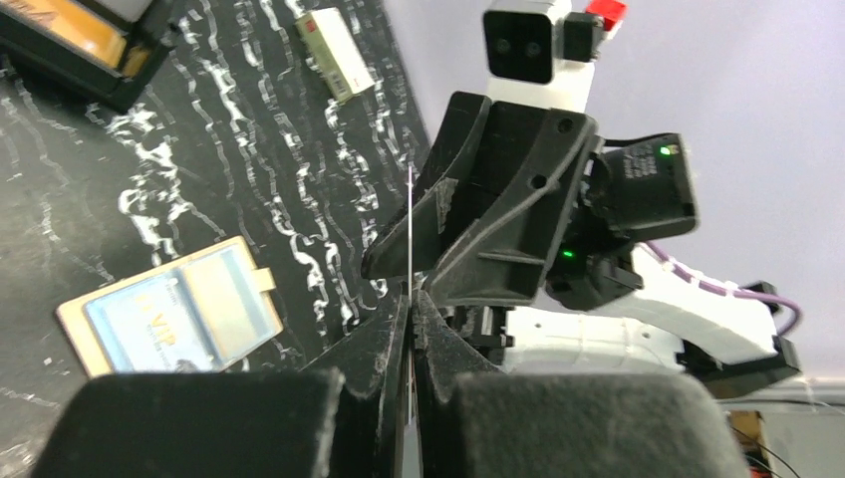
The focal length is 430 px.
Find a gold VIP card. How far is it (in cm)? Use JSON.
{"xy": [183, 318], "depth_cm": 35.2}
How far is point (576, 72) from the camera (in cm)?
23.4
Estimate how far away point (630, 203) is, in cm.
27.6
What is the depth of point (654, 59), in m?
0.61
